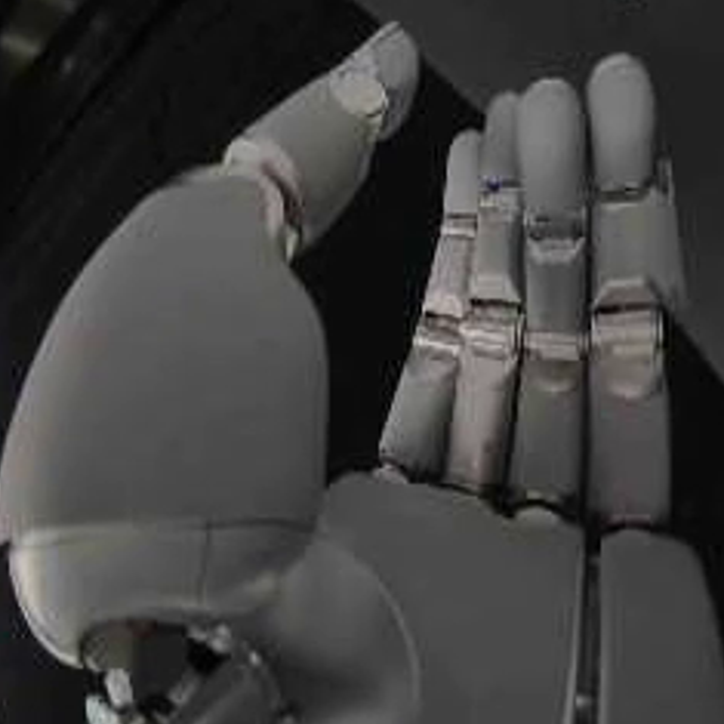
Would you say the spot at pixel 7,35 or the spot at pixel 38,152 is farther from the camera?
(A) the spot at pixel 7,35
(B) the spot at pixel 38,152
(B)

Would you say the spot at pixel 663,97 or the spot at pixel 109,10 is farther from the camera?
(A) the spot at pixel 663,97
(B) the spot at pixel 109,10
(B)

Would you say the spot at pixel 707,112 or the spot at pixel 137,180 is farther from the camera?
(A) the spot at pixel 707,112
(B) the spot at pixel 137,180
(B)

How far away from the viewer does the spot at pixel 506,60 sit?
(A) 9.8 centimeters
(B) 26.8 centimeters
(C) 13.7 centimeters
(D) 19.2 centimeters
(B)

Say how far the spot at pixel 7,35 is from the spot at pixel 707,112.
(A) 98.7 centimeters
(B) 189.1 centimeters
(B)

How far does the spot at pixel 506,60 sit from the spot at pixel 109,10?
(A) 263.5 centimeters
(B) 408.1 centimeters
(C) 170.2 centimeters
(C)

